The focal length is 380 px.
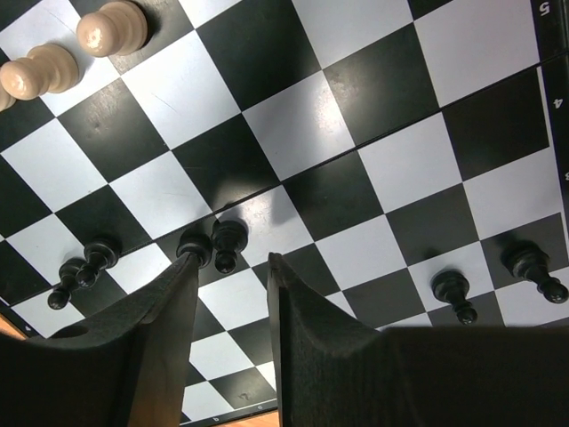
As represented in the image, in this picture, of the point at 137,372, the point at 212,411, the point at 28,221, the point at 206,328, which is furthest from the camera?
the point at 212,411

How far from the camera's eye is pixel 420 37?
0.128 m

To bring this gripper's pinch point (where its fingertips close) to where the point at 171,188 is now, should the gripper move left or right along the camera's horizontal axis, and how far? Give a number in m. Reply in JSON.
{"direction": "left", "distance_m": 0.026}

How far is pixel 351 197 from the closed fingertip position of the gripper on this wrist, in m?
0.055

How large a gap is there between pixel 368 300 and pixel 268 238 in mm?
59

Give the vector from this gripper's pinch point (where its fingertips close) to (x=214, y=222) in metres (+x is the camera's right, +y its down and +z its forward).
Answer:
(-0.010, -0.015, 0.015)

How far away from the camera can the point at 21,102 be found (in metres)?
0.133

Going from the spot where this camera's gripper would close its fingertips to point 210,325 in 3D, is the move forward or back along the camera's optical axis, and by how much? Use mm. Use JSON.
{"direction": "forward", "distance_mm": 47}

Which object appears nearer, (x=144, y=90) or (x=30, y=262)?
(x=144, y=90)

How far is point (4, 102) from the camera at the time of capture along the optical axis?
0.126 metres

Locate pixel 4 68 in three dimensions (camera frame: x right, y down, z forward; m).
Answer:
(-0.081, -0.042, 0.102)

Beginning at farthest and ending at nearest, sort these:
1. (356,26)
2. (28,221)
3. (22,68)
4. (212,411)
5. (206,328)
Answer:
(212,411) → (206,328) → (28,221) → (356,26) → (22,68)

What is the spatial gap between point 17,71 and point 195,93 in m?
0.055

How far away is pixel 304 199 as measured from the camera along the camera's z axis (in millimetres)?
158

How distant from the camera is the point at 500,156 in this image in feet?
0.497

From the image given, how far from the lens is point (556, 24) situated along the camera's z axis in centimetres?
12.8

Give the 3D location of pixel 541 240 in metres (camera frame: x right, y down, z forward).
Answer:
(0.109, 0.012, 0.173)

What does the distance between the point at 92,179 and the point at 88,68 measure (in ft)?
0.145

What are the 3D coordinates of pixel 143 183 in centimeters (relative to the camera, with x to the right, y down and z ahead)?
(-5.8, -1.2, 15.1)

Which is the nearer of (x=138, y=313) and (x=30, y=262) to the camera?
(x=138, y=313)

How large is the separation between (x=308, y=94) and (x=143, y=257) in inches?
4.04

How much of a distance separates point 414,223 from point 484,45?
0.070 meters

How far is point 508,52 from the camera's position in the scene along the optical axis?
0.132m

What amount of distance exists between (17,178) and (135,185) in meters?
0.050

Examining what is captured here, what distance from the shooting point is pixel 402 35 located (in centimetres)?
12.7

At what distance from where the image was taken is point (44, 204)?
0.509 feet

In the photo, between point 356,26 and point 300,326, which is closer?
point 300,326
